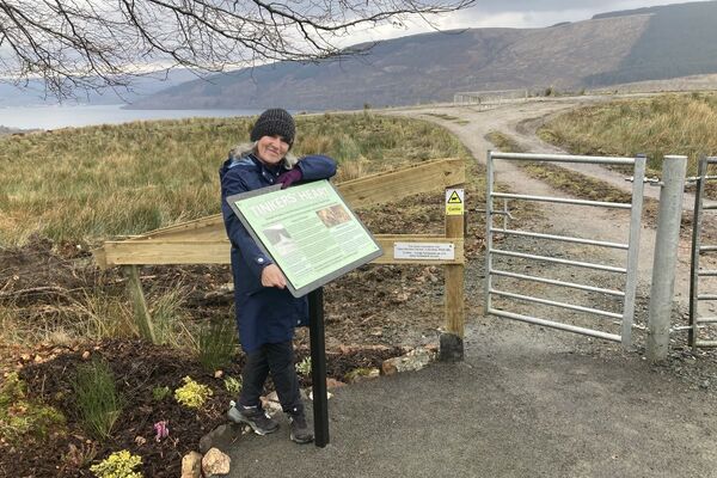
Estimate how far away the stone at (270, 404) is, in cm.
374.8
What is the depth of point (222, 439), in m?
3.39
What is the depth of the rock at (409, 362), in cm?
425.4
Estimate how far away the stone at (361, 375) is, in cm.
414.1
